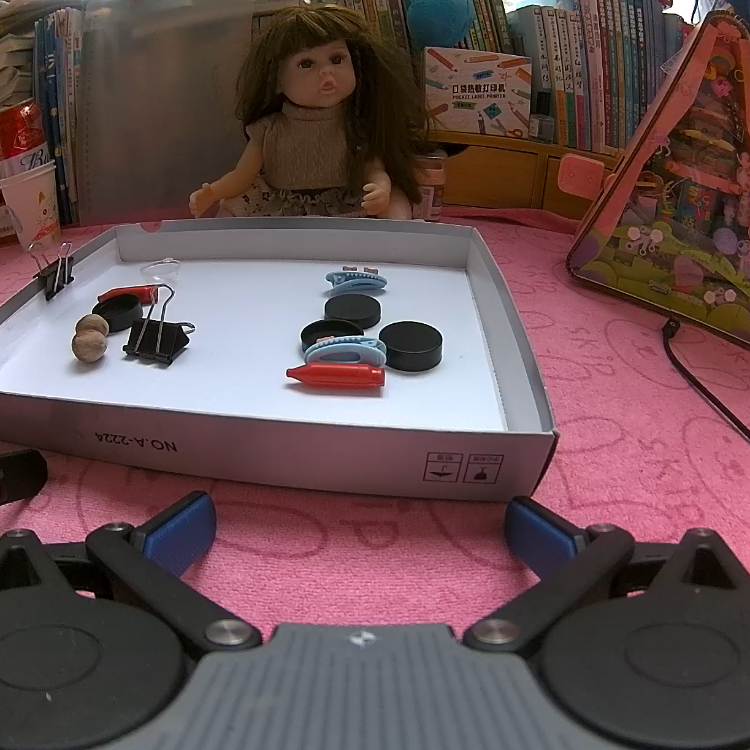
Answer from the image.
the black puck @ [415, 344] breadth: 2.8 centimetres
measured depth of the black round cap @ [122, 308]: 25.9 centimetres
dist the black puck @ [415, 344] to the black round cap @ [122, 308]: 18.4 centimetres
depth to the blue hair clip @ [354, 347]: 21.6 centimetres
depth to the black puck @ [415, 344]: 22.7 centimetres
